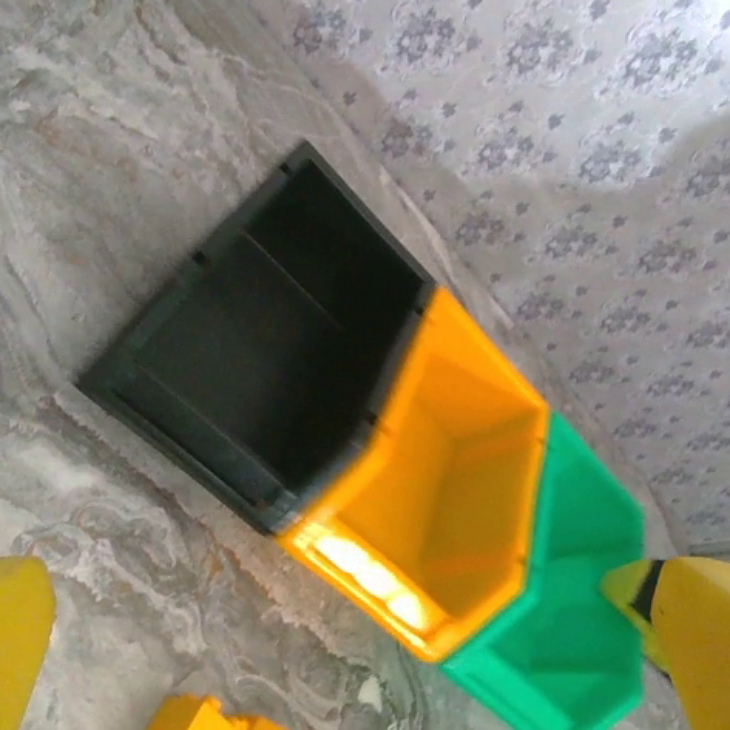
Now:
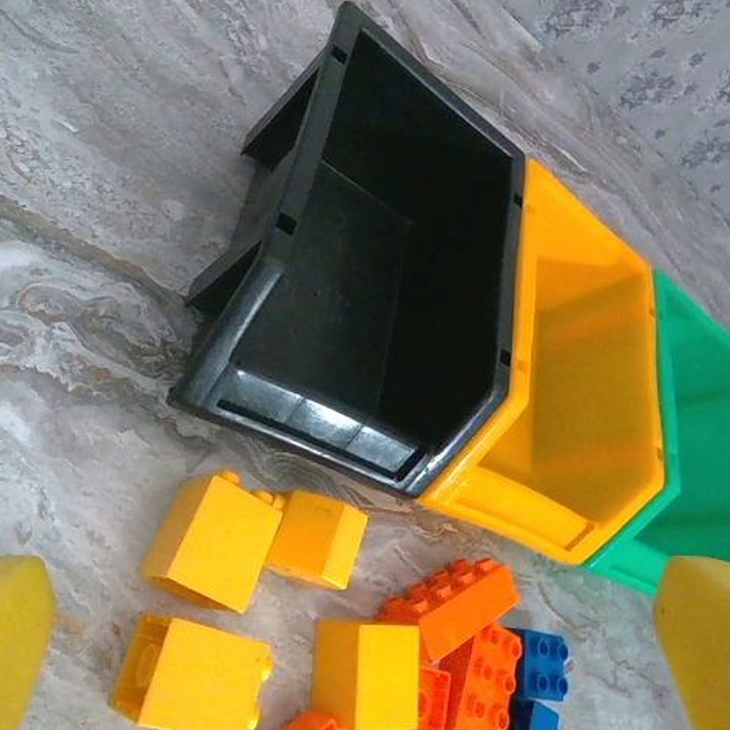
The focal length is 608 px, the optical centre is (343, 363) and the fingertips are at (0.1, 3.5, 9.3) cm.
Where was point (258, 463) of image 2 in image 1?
[231, 684]
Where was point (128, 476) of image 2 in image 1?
[126, 685]
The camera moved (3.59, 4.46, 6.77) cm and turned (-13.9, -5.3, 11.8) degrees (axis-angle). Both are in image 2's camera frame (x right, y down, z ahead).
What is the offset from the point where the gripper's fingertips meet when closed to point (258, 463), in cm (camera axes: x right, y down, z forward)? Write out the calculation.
Same point in image 1: (231, 684)
Lens distortion: small
Without the rotation = (231, 684) rotated by (13.9, 5.3, -11.8) degrees = (343, 522)
Parallax in x = 343 − 258 = 85 px
Pixels from centre = 343 − 343 = 0 px
Depth = (focal length × move right − pixels from centre × move ahead) ÷ parallax = (608 × 3.59 − 0 × 6.77) ÷ 85 = (2182.72 − 0) ÷ 85 = 2182.72 ÷ 85 = 25.7 cm
Right of the camera = (x − centre x) × depth ÷ focal length = (258 − 343) × 25.7 ÷ 608 = -3.6 cm
Down from the camera = (y − centre y) × depth ÷ focal length = (463 − 363) × 25.7 ÷ 608 = 4.2 cm
From the fingertips = (right, down, depth) − fingertips = (-3.6, 4.2, 25.7) − (0.1, 3.5, 9.3) = (-3.7, 0.7, 16.4) cm
Between the fingers? no
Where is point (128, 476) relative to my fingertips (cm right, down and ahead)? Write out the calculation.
Same point in image 1: (126, 685)
Lens distortion: small
Without the rotation = (126, 685) rotated by (13.9, 5.3, -11.8) degrees = (252, 537)
Parallax in x = 252 − 128 = 124 px
Pixels from centre = 252 − 343 = -91 px
Depth = (focal length × move right − pixels from centre × move ahead) ÷ parallax = (608 × 3.59 − (-91) × 6.77) ÷ 124 = (2182.72 − (-616.07)) ÷ 124 = 2798.79 ÷ 124 = 22.6 cm
Right of the camera = (x − centre x) × depth ÷ focal length = (128 − 343) × 22.6 ÷ 608 = -8.0 cm
Down from the camera = (y − centre y) × depth ÷ focal length = (476 − 363) × 22.6 ÷ 608 = 4.2 cm
From the fingertips = (right, down, depth) − fingertips = (-8.0, 4.2, 22.6) − (0.1, 3.5, 9.3) = (-8.1, 0.7, 13.3) cm
Between the fingers? no
